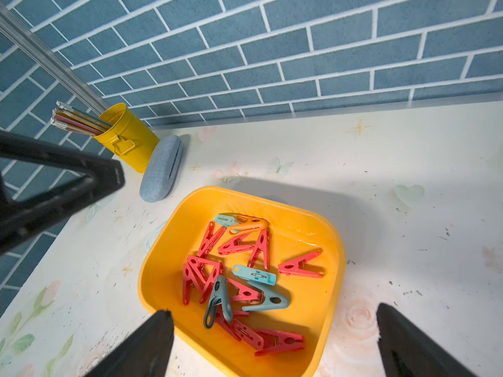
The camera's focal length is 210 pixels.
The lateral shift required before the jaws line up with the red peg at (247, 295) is three centimetres to the left.
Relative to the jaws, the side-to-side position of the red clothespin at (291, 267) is three centimetres to the right.
